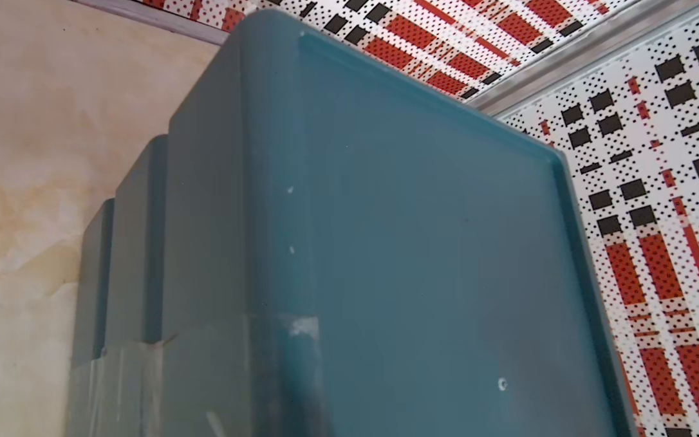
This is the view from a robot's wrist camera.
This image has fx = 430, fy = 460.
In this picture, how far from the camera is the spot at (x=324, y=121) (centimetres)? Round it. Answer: 14 centimetres or so.
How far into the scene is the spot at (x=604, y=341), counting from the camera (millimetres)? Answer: 225 millimetres, roughly.
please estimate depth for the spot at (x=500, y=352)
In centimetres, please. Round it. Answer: The depth is 17 centimetres.
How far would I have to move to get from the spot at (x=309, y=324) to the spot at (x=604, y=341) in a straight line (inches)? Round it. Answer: Looks like 7 inches.
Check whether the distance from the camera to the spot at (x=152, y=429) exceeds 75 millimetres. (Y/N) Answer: Y
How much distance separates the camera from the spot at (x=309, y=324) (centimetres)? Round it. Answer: About 9 centimetres.
